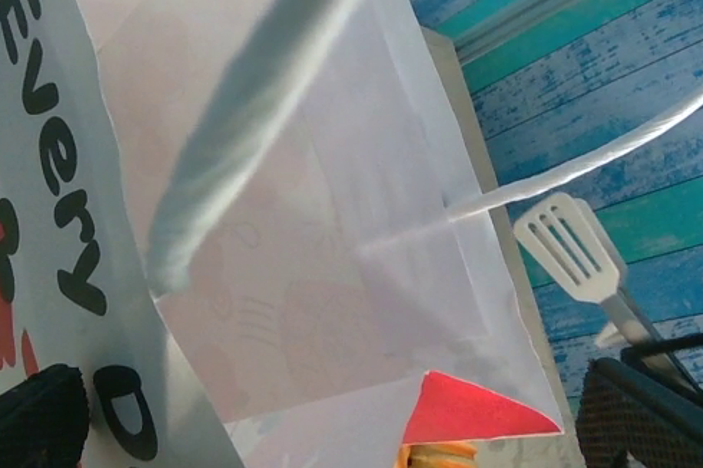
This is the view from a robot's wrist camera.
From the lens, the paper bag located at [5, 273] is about twelve centimetres away.
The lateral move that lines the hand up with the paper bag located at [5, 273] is seven centimetres to the left.
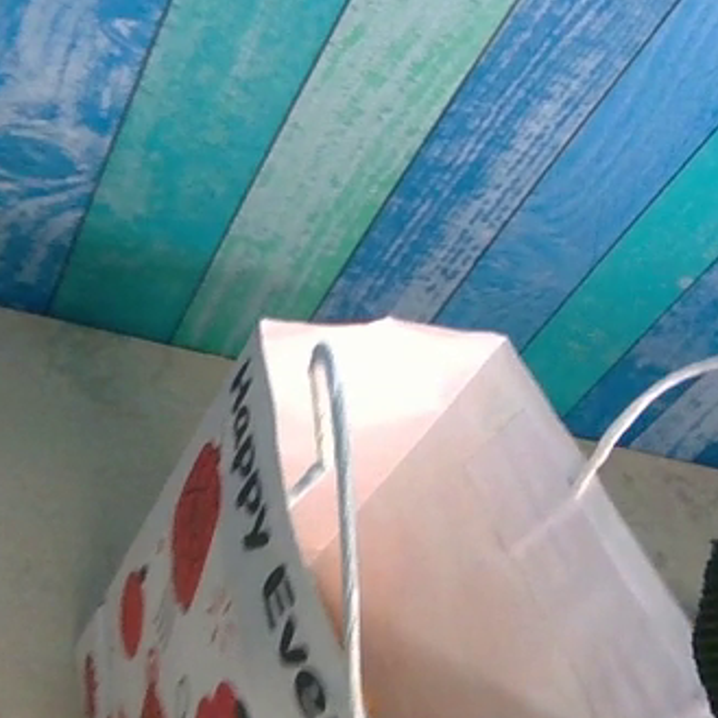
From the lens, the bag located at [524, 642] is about thirty-two centimetres away.
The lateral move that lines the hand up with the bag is eight centimetres to the right.
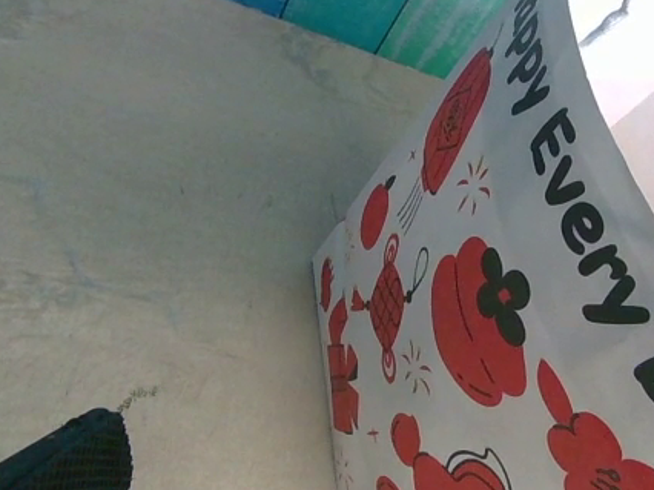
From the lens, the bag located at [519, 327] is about eighteen centimetres away.
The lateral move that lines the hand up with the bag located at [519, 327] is four centimetres to the right.
